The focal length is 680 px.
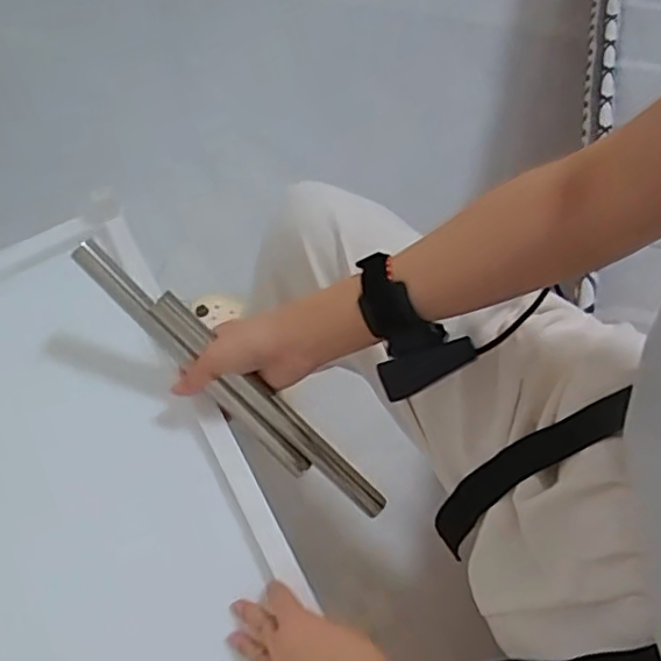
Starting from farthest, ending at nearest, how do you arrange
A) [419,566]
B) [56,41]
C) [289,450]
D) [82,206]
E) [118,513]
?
[56,41] > [82,206] > [419,566] > [118,513] > [289,450]

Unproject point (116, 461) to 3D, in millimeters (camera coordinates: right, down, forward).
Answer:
(-202, 124, 647)

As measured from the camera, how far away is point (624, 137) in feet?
1.264

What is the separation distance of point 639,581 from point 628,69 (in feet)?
2.133

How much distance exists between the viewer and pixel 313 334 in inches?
19.44

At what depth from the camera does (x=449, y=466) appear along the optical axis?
0.546 metres

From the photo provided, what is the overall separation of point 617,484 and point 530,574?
0.271 feet

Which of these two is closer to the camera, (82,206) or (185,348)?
(185,348)

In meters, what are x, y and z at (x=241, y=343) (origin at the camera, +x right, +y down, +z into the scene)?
(-0.067, 0.010, 0.514)

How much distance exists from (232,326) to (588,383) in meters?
0.263

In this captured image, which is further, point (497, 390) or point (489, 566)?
point (497, 390)

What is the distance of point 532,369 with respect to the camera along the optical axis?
1.704 feet

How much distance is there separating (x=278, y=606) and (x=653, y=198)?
36.1cm

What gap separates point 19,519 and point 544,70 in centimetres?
167.2

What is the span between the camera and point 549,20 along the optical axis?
1709 mm

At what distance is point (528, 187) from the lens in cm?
41.7

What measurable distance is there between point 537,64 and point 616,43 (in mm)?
1008

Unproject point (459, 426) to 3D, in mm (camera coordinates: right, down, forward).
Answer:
(102, 76, 541)

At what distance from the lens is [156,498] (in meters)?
0.661

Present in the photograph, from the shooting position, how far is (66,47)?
1.487 meters

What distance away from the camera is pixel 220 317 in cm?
109.8

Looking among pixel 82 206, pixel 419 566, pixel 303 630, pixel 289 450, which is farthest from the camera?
pixel 82 206

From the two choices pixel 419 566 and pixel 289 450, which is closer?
pixel 289 450
